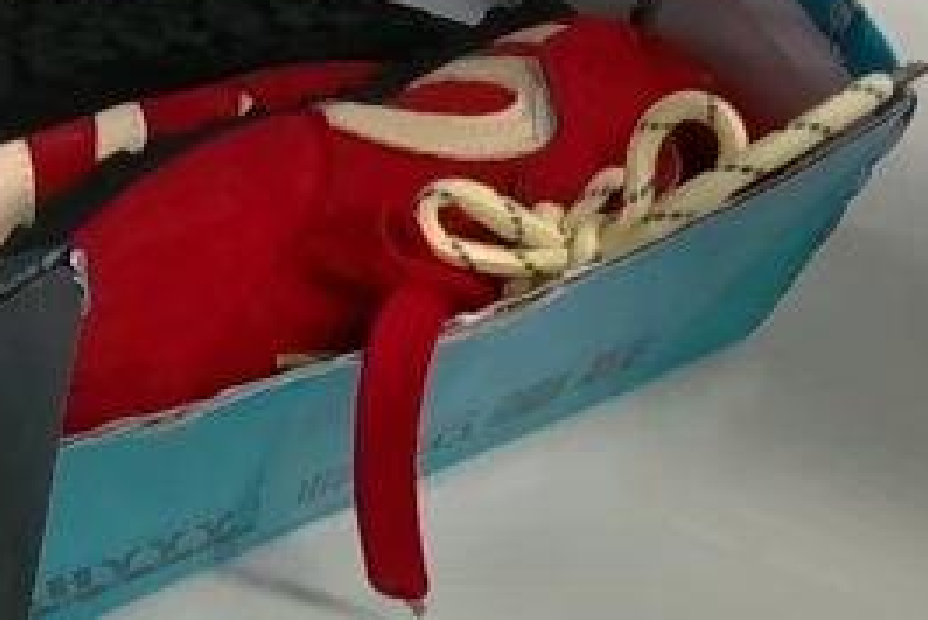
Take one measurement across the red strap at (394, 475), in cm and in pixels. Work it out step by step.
True size ≈ 4.6 cm
Endpoints: (385, 595), (409, 287)
Apparent size = √((409 − 385)² + (595 − 287)²) = 309 px
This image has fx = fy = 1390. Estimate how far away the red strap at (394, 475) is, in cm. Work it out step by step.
Distance from the camera = focal length × true size ÷ apparent size = 1390 × 4.6 ÷ 309 = 20.7 cm
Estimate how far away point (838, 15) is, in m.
0.224
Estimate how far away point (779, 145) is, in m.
0.208
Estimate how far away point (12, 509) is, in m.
0.086
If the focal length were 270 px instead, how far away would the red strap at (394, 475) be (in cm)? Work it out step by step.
Distance from the camera = focal length × true size ÷ apparent size = 270 × 4.6 ÷ 309 = 4.0 cm
